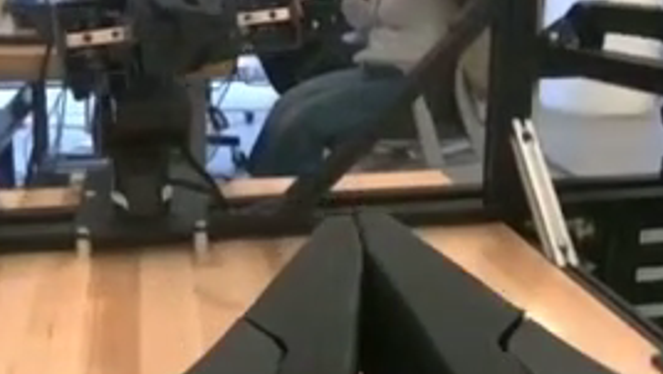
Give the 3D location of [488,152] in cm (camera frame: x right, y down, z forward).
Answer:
(15.5, -3.6, 81.0)

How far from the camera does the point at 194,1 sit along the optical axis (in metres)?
0.559

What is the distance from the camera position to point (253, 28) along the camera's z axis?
23.96 inches

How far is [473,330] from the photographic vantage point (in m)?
0.073

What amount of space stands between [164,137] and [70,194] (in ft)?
0.610

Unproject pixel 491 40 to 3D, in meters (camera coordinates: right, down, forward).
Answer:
(0.155, -0.144, 0.781)

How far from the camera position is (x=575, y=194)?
0.855 m

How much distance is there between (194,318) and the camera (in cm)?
62.1

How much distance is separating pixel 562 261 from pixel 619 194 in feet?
0.548

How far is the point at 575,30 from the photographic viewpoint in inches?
39.59

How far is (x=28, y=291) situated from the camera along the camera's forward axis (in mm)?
656

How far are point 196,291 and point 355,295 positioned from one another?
1.962 feet

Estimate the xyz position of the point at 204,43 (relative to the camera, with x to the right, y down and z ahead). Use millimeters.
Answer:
(-87, -98, 533)

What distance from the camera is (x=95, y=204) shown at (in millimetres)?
774

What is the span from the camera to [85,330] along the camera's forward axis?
0.595 metres
